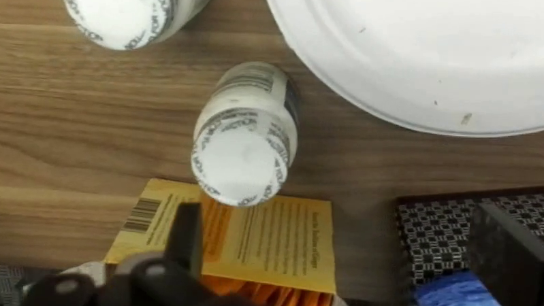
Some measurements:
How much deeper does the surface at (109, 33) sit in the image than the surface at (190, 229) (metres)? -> 0.046 m
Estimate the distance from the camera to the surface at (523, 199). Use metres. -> 0.268 m
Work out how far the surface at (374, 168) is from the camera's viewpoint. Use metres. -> 0.289 m
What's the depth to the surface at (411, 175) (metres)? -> 0.289 m
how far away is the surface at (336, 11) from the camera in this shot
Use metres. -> 0.246 m
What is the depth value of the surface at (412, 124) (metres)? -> 0.256 m
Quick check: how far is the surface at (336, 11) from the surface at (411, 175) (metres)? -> 0.104 m
